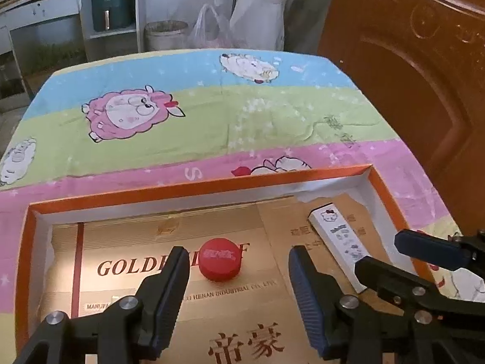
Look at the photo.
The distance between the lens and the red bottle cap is 171 millimeters.
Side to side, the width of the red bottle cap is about 29 millimeters.
